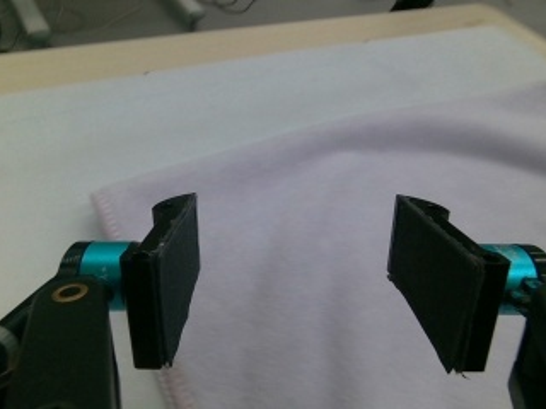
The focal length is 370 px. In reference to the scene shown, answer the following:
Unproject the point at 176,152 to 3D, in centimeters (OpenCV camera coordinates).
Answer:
(-5.6, -3.0, 21.5)

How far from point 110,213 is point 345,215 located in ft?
0.41

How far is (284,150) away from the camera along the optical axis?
0.763 feet

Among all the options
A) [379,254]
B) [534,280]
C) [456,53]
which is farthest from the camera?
[456,53]

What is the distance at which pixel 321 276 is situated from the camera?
0.18 metres

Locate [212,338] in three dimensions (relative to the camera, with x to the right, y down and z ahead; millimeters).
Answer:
(-26, 56, 155)

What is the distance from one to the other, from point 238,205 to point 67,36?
1.45 meters

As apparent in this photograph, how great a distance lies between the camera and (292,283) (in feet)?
0.58

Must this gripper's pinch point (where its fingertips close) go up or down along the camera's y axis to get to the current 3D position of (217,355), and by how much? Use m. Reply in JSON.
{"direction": "down", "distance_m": 0.055}

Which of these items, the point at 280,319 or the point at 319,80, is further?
the point at 319,80

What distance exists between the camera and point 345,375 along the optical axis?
0.16 m

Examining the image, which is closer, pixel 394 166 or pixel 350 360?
pixel 350 360

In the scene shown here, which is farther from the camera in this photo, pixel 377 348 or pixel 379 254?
pixel 379 254

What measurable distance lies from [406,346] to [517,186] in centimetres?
15.6

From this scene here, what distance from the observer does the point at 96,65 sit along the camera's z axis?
261mm

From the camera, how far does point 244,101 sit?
0.25 metres

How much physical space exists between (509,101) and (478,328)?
12.69 inches

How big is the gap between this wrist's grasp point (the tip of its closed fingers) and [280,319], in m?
0.07

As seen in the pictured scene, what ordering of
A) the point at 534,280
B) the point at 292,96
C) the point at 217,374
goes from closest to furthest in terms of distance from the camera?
the point at 534,280, the point at 217,374, the point at 292,96

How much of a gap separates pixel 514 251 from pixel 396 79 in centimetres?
26.2

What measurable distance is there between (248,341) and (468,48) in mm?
368

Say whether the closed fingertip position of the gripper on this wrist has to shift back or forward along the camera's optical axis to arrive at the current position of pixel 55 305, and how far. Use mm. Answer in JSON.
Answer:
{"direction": "back", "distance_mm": 52}

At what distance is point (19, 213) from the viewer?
0.562 ft

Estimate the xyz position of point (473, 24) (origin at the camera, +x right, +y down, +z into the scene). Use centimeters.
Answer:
(24.7, -22.2, 46.3)

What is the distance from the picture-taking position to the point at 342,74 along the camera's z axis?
0.30 meters

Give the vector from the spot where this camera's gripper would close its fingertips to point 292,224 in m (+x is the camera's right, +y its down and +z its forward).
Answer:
(0.005, 0.003, 0.086)

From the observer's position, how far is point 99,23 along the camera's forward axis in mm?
1389
